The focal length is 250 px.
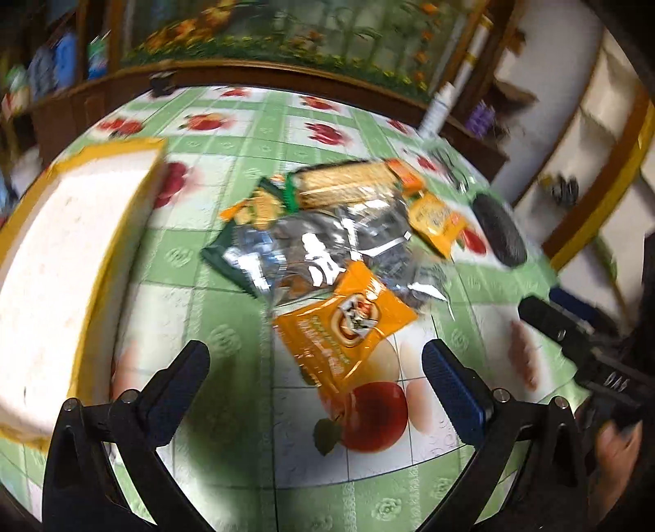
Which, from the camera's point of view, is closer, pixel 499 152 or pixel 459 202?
pixel 459 202

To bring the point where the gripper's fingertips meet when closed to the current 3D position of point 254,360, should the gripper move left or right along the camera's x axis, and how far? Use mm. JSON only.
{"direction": "left", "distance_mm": 39}

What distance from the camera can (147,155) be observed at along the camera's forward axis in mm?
213

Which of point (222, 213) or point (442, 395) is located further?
point (222, 213)

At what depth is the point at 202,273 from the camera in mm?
180

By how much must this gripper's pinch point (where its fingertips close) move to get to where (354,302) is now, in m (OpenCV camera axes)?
(0.027, -0.011, 0.041)

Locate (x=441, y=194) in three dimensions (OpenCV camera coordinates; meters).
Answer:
(0.206, -0.120, 0.364)

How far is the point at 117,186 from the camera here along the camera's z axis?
0.21 metres

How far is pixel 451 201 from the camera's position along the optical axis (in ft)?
1.19

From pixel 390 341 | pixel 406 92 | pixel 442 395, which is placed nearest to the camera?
pixel 442 395

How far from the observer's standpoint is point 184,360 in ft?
0.28

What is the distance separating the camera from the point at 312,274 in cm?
17.0

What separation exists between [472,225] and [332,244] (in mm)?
284

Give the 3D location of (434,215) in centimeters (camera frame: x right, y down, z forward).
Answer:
(14.5, -6.4, 27.9)

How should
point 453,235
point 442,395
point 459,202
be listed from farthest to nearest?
point 459,202
point 453,235
point 442,395

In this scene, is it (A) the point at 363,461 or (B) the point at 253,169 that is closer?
(A) the point at 363,461

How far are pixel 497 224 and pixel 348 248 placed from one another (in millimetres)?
278

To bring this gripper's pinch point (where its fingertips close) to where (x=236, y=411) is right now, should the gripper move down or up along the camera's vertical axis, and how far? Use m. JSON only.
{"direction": "down", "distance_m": 0.051}

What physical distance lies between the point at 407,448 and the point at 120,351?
0.682 ft

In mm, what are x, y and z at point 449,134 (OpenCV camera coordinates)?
(775, -773, 1153)

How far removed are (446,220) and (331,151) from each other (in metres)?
0.19

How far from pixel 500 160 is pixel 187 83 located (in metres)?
1.84

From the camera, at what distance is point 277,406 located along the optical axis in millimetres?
138

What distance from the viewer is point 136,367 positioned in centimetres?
12.5

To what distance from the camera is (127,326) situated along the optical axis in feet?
0.45

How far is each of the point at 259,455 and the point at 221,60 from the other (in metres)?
1.36

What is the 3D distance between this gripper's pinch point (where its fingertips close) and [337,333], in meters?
0.03
